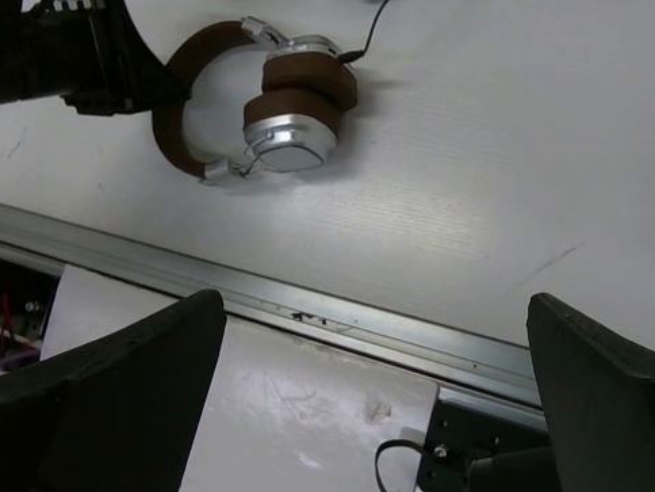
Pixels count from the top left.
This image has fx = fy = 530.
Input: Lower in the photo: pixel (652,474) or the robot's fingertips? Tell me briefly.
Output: In the photo, pixel (652,474) appears lower than the robot's fingertips.
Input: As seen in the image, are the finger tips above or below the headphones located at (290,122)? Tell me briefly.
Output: The finger tips appear below the headphones located at (290,122) in the image.
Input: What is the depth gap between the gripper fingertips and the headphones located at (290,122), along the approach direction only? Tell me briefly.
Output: Something like 252 millimeters.
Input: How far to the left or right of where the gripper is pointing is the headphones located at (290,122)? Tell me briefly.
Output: About 77 millimeters to the left.
